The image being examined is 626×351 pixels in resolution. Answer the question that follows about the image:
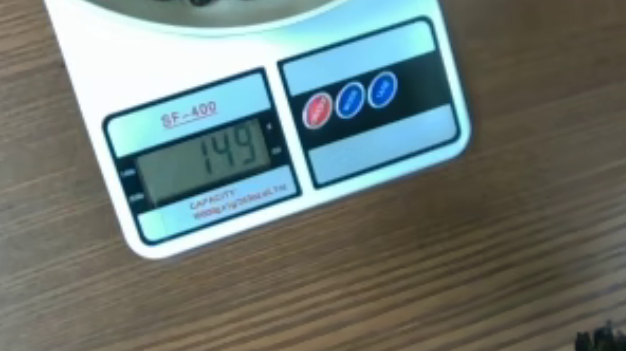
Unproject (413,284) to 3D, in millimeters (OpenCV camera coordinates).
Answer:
(45, 48, 317)

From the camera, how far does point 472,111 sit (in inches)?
12.42

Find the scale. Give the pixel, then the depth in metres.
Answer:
(436, 26), 0.287 metres

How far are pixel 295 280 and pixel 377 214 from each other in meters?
0.047

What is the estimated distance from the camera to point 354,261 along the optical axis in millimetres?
311

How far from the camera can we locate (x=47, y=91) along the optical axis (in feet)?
0.923

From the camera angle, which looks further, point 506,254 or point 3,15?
point 506,254

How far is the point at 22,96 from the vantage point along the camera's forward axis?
0.280m

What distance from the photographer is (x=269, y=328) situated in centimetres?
30.6

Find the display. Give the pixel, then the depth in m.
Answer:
[216,153], 0.277 m

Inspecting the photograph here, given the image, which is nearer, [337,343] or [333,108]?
[333,108]

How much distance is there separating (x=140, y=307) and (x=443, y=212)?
0.459 feet

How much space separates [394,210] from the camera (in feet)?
1.025

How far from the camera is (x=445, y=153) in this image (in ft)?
0.973

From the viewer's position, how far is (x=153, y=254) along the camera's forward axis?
0.917ft

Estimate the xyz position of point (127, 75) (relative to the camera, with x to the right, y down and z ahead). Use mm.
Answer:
(-73, -40, 265)

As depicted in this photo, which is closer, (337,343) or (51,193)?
(51,193)

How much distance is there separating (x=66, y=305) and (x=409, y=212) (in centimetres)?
15.4

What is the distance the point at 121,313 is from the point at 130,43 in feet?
0.378
